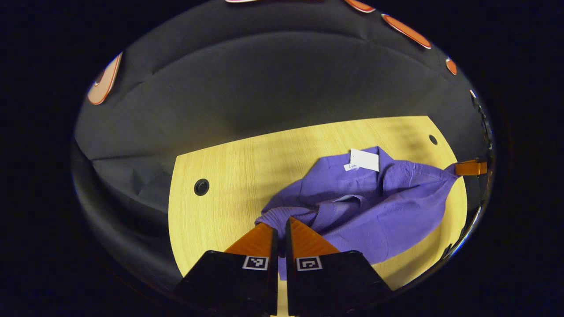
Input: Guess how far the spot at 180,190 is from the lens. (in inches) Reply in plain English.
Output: The spot at 180,190 lies at roughly 15 in from the camera.
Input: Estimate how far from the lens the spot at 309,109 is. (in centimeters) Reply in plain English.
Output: The spot at 309,109 has a depth from the camera of 32 cm.
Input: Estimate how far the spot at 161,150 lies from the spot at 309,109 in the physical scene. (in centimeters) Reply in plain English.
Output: The straight-line distance between the spot at 309,109 and the spot at 161,150 is 47 cm.
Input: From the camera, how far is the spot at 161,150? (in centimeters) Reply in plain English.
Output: Seen from the camera, the spot at 161,150 lies at a depth of 33 cm.
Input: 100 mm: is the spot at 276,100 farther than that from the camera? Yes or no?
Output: Yes
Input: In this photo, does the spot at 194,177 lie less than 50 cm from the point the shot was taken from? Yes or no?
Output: Yes
